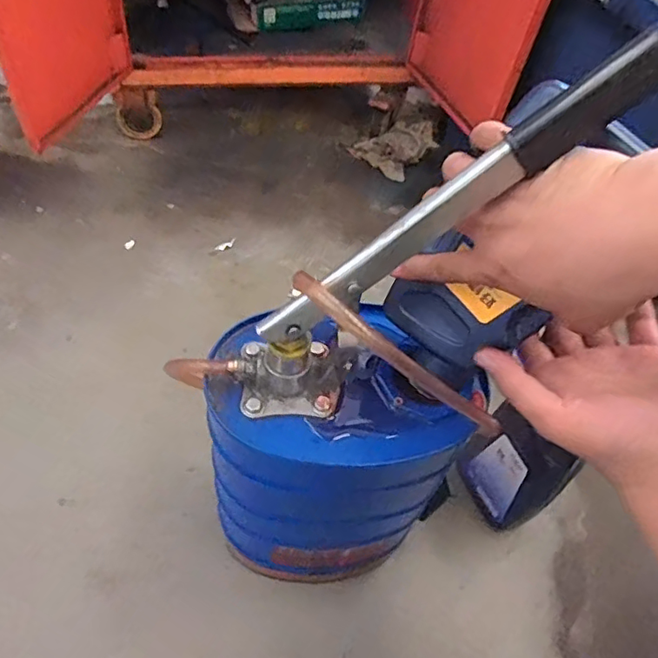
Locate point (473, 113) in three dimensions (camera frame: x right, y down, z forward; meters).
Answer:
(0.267, -0.403, 1.078)

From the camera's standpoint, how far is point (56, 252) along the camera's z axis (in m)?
0.978

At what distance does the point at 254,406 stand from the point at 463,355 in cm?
17.2

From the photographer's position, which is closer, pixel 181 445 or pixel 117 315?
pixel 181 445

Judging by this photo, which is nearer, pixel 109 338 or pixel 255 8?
pixel 109 338

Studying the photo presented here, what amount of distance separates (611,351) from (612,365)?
0.015 m

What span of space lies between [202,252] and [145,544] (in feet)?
1.843

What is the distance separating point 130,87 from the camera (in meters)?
1.109

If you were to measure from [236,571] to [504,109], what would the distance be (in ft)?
2.901

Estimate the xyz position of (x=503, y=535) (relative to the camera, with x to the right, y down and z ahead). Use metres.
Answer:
(0.233, 0.279, 0.747)

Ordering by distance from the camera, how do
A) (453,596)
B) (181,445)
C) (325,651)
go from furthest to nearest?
1. (181,445)
2. (453,596)
3. (325,651)

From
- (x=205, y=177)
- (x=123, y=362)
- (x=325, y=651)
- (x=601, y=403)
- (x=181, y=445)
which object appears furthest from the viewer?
(x=205, y=177)

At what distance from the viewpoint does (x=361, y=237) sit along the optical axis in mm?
1112

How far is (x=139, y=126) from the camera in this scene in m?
1.226

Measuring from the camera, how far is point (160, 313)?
94.4 cm

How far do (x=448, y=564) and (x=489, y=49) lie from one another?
842 millimetres

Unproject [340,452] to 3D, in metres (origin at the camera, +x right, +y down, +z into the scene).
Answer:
(0.009, 0.103, 0.455)

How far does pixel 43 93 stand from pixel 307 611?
2.797ft

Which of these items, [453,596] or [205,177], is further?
[205,177]

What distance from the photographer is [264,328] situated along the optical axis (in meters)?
0.406

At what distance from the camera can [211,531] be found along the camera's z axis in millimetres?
697

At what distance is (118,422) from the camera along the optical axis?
0.810m

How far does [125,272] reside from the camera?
3.222ft
